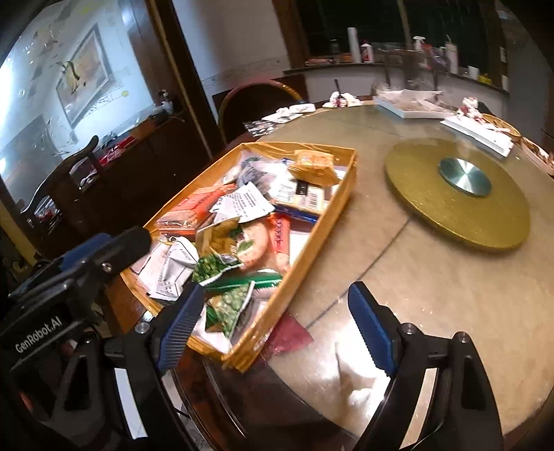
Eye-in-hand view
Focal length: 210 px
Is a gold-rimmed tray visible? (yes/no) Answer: Yes.
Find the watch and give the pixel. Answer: Not visible.
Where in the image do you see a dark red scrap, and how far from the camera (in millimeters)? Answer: column 287, row 337, 185 millimetres
